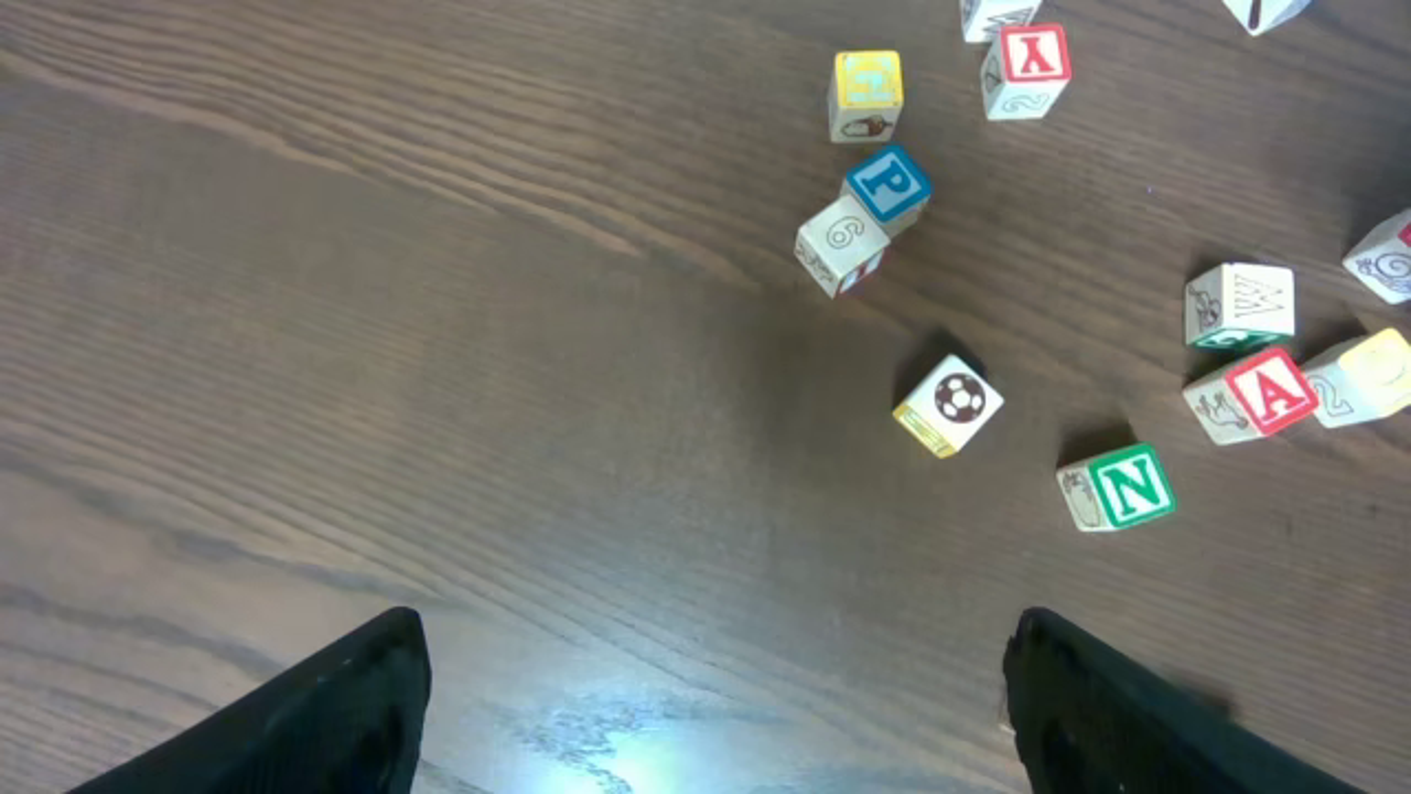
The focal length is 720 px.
Q: width of the blue-lettered cube near x=889, y=186?
A: about 3.5 centimetres
Q: Not the length, the width: how wide is the yellow-topped cube near x=865, y=91?
A: about 3.4 centimetres
Q: Length of the straight line joining the blue-lettered cube near x=889, y=186 and the yellow-topped cube near x=865, y=91?
A: about 5.0 centimetres
